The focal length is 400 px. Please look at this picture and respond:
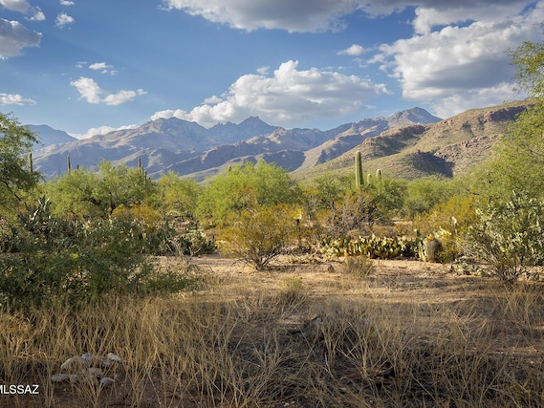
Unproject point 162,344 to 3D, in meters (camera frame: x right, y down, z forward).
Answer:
(-1.21, 1.54, 4.33)

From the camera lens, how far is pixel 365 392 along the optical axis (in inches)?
147

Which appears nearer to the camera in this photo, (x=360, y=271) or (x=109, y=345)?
(x=109, y=345)

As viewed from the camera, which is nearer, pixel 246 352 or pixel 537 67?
pixel 246 352

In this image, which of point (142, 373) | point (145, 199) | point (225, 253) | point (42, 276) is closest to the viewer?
point (142, 373)

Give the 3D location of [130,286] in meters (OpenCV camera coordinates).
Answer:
(-2.30, 1.34, 6.40)

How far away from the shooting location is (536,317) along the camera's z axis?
6.09 metres

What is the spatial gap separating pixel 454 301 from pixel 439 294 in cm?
67

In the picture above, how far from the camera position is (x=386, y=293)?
774 cm

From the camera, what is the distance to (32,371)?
4045 mm

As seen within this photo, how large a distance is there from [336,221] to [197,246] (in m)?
6.26

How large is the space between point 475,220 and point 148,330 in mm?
8569

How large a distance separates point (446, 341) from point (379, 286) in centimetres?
393

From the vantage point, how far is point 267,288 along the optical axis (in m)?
8.34

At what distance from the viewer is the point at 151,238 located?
840 centimetres

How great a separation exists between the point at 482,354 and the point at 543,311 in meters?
2.87

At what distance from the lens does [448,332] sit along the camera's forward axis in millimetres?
4988

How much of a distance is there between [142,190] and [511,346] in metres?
26.9

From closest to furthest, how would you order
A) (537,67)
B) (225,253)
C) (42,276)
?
(42,276) → (537,67) → (225,253)

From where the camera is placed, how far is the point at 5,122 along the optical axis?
1497 cm

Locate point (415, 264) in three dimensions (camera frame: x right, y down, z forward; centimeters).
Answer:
(424, 178, 1192)

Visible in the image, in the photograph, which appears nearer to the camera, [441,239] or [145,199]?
[441,239]

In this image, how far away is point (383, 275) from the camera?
32.7 ft
